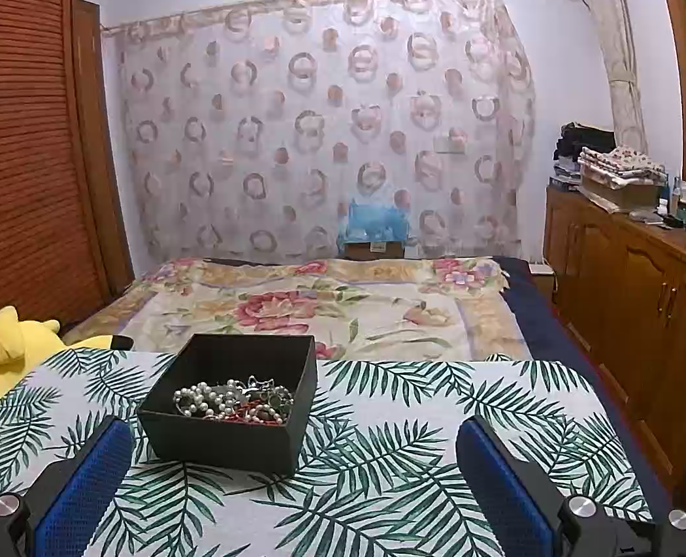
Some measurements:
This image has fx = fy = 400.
Can you tell how far the spot at pixel (90, 46) is from the camera? Tell me briefly.

Close to 1.71 m.

From where this photo was taken, how far away is the spot at pixel (434, 326)? Answer in a sentence.

It's about 1.08 m away.

Check whether the spot at pixel (626, 411) lies at a greater depth than the spot at pixel (265, 158). (Y/N)

N

The spot at pixel (394, 394) or the spot at pixel (163, 381): which one is farther away from the camera? Tell me briefly.

Probably the spot at pixel (394, 394).

Along the viewing direction, how far away is the spot at pixel (132, 268)? Answer in a sentence.

That's 2.36 m.

Say how far the spot at pixel (90, 46) is from the spot at pixel (626, 411). Tell me briefly.

Best guess: 3.17 m.

